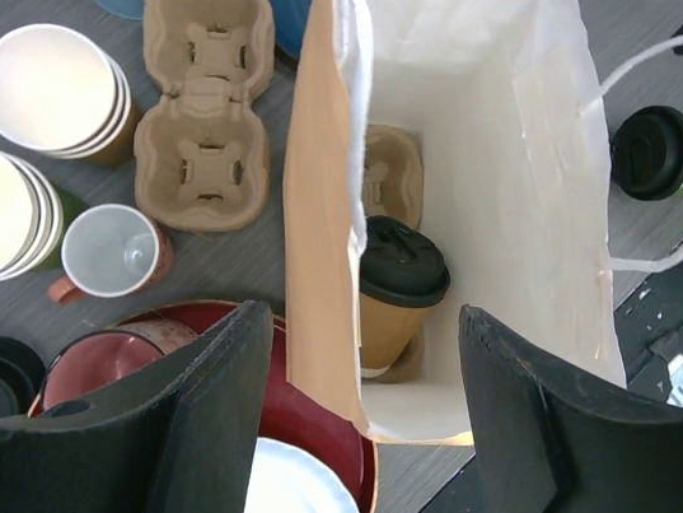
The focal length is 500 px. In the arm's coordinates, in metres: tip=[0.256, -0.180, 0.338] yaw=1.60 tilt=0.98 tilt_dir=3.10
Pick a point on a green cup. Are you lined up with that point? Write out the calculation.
Green cup: pixel (669, 152)
Where the gripper would land if lowered straight down: (352, 308)
Error right in the image ~ 0.297 m
Error up in the image ~ 0.134 m
Image right, in the arm's axes = (cos(yaw), sin(yaw)) = (cos(1.60), sin(1.60)) = (-0.029, 1.000)
Image up, in the arm's axes = (-sin(yaw), cos(yaw)) = (-1.000, -0.029)
Move = error right * image right + error up * image up = 0.297 * (-0.029, 1.000) + 0.134 * (-1.000, -0.029) = (-0.143, 0.293) m
Goal = tip + move = (0.256, -0.180) + (-0.143, 0.293) = (0.113, 0.113) m
Distance to move = sqrt((-0.143)**2 + 0.293**2) = 0.326 m
Lined up (within 0.02 m)? 0.326 >= 0.02, so no
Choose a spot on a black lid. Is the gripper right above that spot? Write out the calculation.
Black lid: pixel (403, 271)
Where the gripper would land if lowered straight down: (352, 308)
Error right in the image ~ 0.047 m
Error up in the image ~ 0.023 m
Image right, in the arm's axes = (cos(yaw), sin(yaw)) = (cos(1.60), sin(1.60)) = (-0.029, 1.000)
Image up, in the arm's axes = (-sin(yaw), cos(yaw)) = (-1.000, -0.029)
Move = error right * image right + error up * image up = 0.047 * (-0.029, 1.000) + 0.023 * (-1.000, -0.029) = (-0.024, 0.046) m
Goal = tip + move = (0.256, -0.180) + (-0.024, 0.046) = (0.232, -0.134) m
Distance to move = sqrt((-0.024)**2 + 0.046**2) = 0.052 m
Lined up (within 0.02 m)? 0.052 >= 0.02, so no
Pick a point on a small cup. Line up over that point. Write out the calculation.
Small cup: pixel (115, 252)
Where the gripper would land if lowered straight down: (352, 308)
Error right in the image ~ -0.182 m
Error up in the image ~ 0.042 m
Image right, in the arm's axes = (cos(yaw), sin(yaw)) = (cos(1.60), sin(1.60)) = (-0.029, 1.000)
Image up, in the arm's axes = (-sin(yaw), cos(yaw)) = (-1.000, -0.029)
Move = error right * image right + error up * image up = -0.182 * (-0.029, 1.000) + 0.042 * (-1.000, -0.029) = (-0.037, -0.183) m
Goal = tip + move = (0.256, -0.180) + (-0.037, -0.183) = (0.219, -0.363) m
Distance to move = sqrt((-0.037)**2 + (-0.183)**2) = 0.187 m
Lined up before moving (within 0.02 m)? 0.187 >= 0.02, so no
